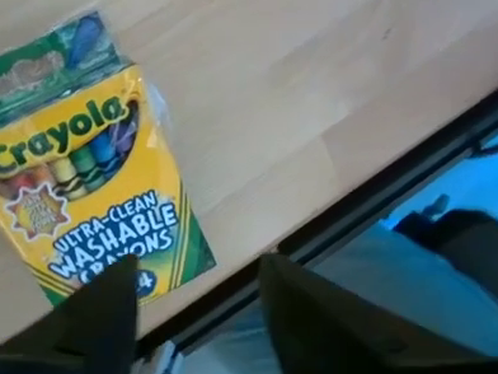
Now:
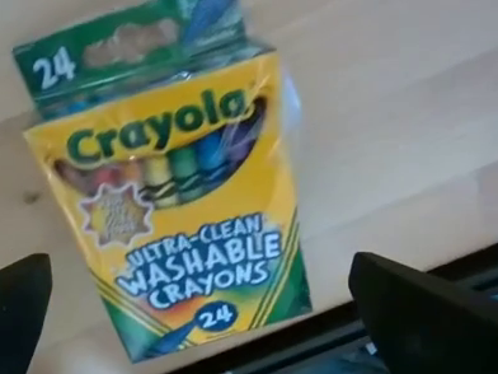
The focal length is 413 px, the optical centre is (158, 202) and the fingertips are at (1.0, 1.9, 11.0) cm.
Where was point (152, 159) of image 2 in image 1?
[58, 161]
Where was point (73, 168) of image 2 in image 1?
out of view
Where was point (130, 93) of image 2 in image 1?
[30, 112]
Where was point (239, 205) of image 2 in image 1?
[135, 186]
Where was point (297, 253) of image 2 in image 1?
[191, 218]
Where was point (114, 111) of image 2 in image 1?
[21, 127]
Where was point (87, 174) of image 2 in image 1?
[7, 182]
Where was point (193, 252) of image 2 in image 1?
[107, 231]
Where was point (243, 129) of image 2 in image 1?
[123, 126]
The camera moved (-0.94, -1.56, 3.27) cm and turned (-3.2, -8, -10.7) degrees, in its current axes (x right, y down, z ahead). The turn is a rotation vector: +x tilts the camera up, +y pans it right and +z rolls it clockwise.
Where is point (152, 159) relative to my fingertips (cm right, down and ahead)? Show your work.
Same point in image 1: (58, 161)
Lens distortion: small
With the camera's turn undone = (58, 161) rotated by (3.2, 8, 10.7) degrees = (128, 126)
Disparity in y = 126 − 159 = -33 px
Pixels from centre = 126 − 202 = -76 px
Depth = (focal length × move down − pixels from centre × move ahead) ÷ disparity = (413 × (-1.56) − (-76) × 3.27) ÷ (-33) = (-644.28 − (-248.52)) ÷ (-33) = -395.76 ÷ (-33) = 12.0 cm
Right of the camera = (x − centre x) × depth ÷ focal length = (152 − 158) × 12.0 ÷ 413 = -0.2 cm
Down from the camera = (y − centre y) × depth ÷ focal length = (159 − 202) × 12.0 ÷ 413 = -1.2 cm
From the fingertips = (right, down, depth) − fingertips = (-0.2, -1.2, 12.0) − (1.0, 1.9, 11.0) = (-1.2, -3.1, 1.0) cm
If I closed now, would that point be between the fingertips? no
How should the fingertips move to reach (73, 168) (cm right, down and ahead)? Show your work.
Same point in image 1: out of view, so can't triangulate
Estimated depth ≈ 11.9 cm
Right of the camera = (x − centre x) × depth ÷ focal length = (73 − 158) × 11.9 ÷ 413 = -2.4 cm
Down from the camera = (y − centre y) × depth ÷ focal length = (168 − 202) × 11.9 ÷ 413 = -1.0 cm
From the fingertips = (right, down, depth) − fingertips = (-2.4, -1.0, 11.9) − (1.0, 1.9, 11.0) = (-3.4, -2.9, 0.9) cm
If I closed now, would that point be between the fingertips? no
